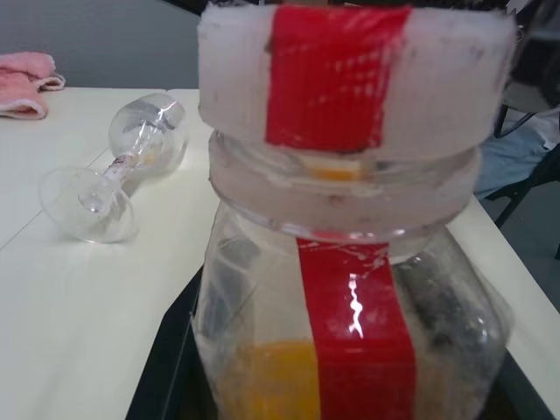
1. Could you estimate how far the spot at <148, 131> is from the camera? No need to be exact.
13 in from the camera.
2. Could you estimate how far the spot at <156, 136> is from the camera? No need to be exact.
13 in from the camera.
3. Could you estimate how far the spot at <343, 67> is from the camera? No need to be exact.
4 in from the camera.
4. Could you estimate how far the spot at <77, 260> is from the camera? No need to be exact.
10 in from the camera.
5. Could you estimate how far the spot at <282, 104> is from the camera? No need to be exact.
4 in from the camera.
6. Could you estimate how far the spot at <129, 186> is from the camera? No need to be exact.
13 in from the camera.
